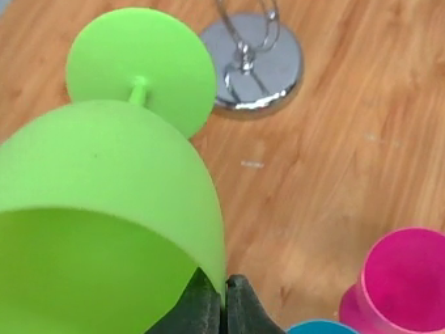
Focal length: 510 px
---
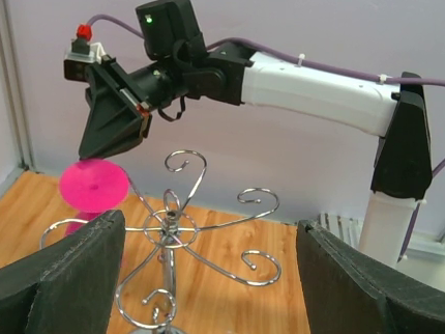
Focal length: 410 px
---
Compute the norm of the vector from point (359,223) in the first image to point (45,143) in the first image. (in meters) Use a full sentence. A straight line from point (359,223) in the first image to point (45,143) in the first image would be 0.485 meters long.
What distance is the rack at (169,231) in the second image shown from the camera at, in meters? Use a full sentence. The camera depth at the rack at (169,231) in the second image shown is 0.427 meters.
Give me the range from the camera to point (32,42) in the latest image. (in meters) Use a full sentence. Point (32,42) in the latest image has a depth from the camera of 0.809 meters.
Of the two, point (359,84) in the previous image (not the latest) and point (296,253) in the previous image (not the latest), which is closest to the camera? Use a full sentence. Depth-wise, of point (359,84) in the previous image (not the latest) and point (296,253) in the previous image (not the latest), the nearer is point (296,253) in the previous image (not the latest).
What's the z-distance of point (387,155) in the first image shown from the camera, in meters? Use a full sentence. Point (387,155) in the first image shown appears at a camera distance of 0.601 meters.
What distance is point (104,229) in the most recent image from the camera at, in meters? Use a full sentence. The camera depth at point (104,229) in the most recent image is 0.123 meters.
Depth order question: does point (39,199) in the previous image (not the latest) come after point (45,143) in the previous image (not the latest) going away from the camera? No.
